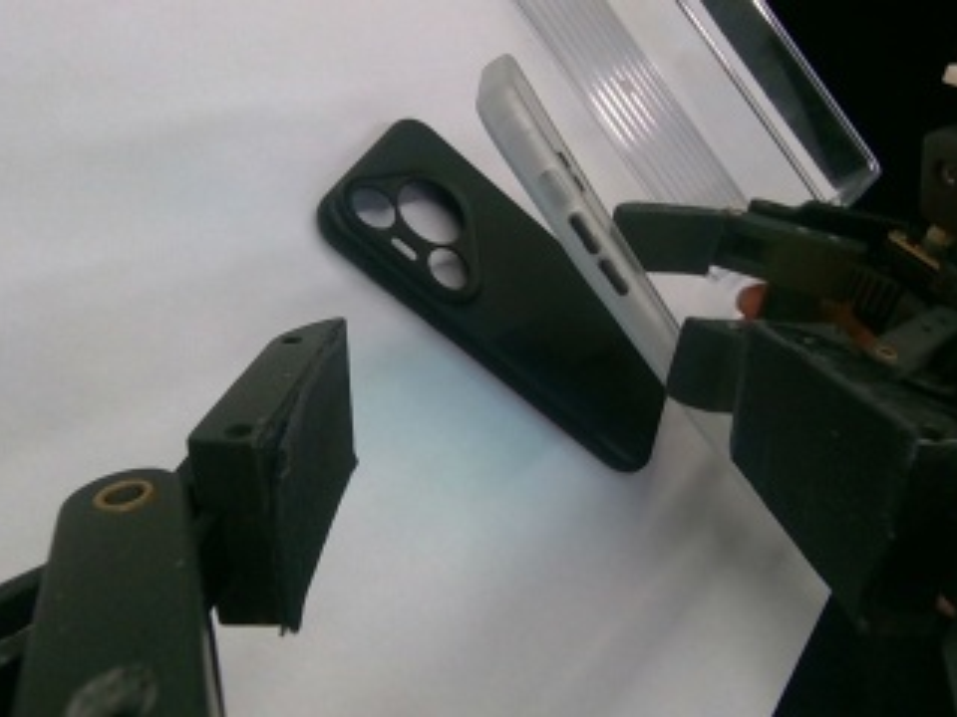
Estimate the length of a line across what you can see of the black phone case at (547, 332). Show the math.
Real size: about 16.1 cm
Edges: (357, 165), (655, 428)
Size in pixels = sqrt((655 - 357)^2 + (428 - 165)^2) = 397 px
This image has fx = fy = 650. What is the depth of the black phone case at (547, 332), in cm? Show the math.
Depth = focal length * real size / size in pixels = 650 * 16.1 / 397 = 26.4 cm
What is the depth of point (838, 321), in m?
0.220
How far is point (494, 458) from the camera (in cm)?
23.8
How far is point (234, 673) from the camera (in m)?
0.168
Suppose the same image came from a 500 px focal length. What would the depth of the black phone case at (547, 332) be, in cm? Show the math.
Depth = focal length * real size / size in pixels = 500 * 16.1 / 397 = 20.3 cm
